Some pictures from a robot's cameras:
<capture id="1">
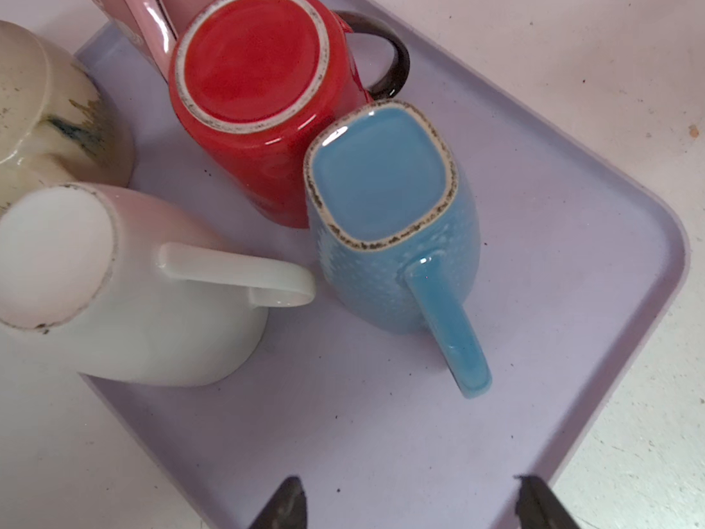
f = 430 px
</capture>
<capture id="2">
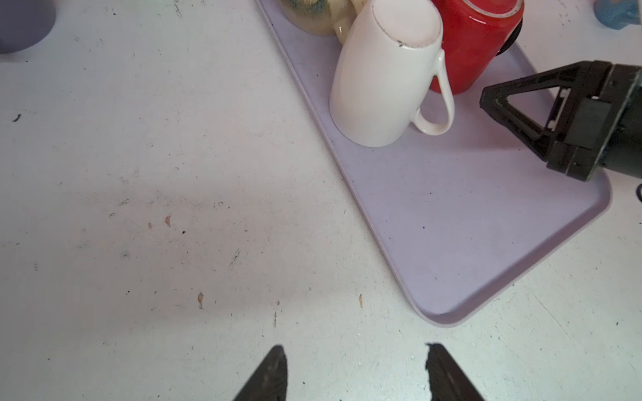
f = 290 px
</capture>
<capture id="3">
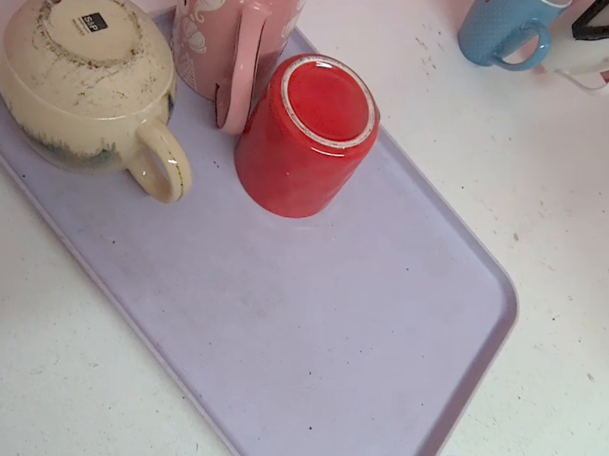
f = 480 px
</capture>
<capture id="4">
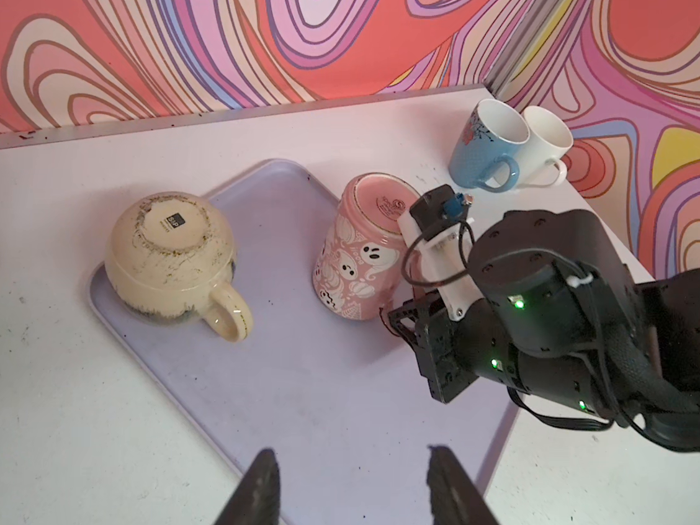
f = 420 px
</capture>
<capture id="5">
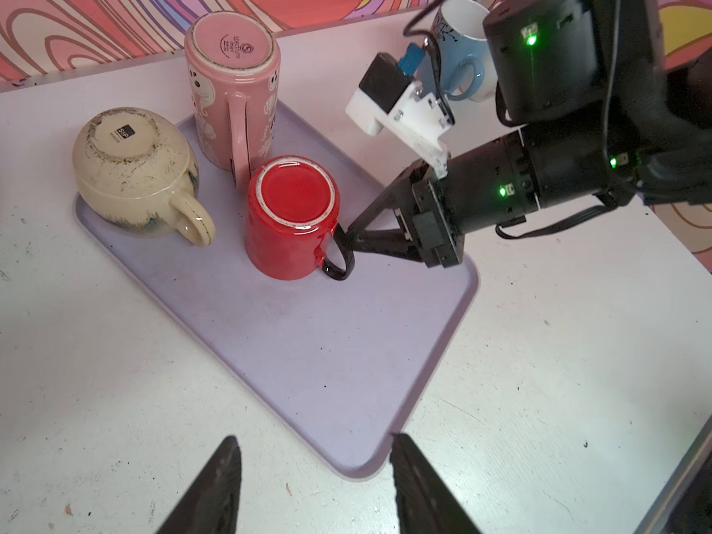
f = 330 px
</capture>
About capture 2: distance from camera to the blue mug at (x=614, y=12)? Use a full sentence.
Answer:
The camera depth at the blue mug at (x=614, y=12) is 0.350 m.
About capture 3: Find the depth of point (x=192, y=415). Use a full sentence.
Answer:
Along the camera's viewing axis, point (x=192, y=415) is 0.301 m out.
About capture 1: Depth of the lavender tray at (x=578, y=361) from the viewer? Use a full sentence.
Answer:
Relative to the camera, the lavender tray at (x=578, y=361) sits at a depth of 0.214 m.
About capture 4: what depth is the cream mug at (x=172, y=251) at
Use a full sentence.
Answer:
The cream mug at (x=172, y=251) sits 0.315 m from the camera.
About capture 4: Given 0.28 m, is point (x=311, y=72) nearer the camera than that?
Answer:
No
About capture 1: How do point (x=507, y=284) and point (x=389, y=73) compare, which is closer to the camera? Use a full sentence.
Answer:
Of point (x=507, y=284) and point (x=389, y=73), the lower depth value goes to point (x=507, y=284).
